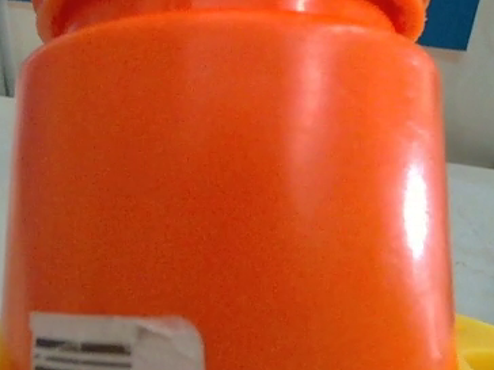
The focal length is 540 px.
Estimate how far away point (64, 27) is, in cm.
6.4
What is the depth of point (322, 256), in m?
0.05
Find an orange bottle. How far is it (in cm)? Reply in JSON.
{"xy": [227, 262], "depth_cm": 4.7}
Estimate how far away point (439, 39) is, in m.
0.66
